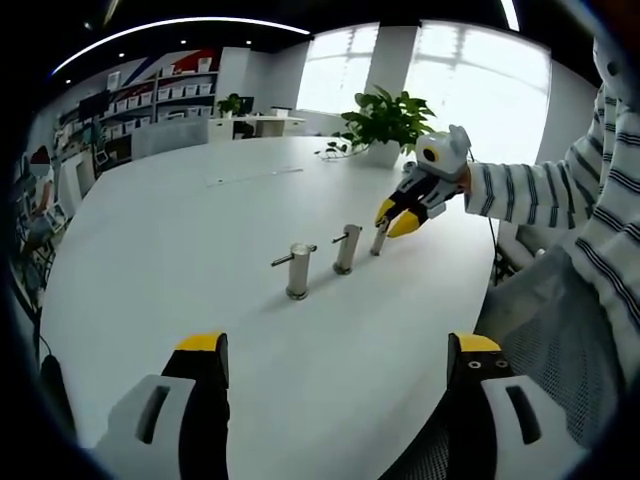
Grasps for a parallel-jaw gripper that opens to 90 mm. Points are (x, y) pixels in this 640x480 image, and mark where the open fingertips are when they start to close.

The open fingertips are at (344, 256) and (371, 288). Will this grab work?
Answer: No

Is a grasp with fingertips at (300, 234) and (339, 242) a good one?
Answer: No

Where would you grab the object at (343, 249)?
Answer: [[332, 237], [355, 263]]

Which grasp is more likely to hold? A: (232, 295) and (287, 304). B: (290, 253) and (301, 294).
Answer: B

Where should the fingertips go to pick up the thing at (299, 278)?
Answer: [[283, 253], [315, 291]]

